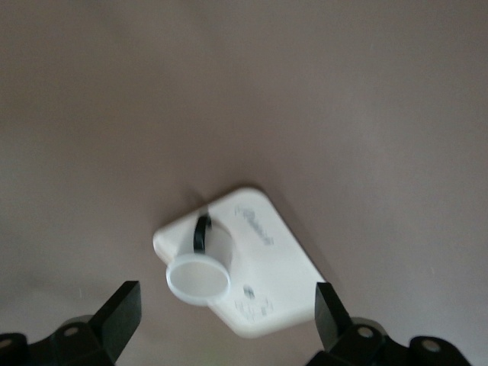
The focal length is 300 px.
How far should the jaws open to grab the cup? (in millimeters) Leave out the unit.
84

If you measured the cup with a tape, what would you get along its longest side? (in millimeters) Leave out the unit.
122

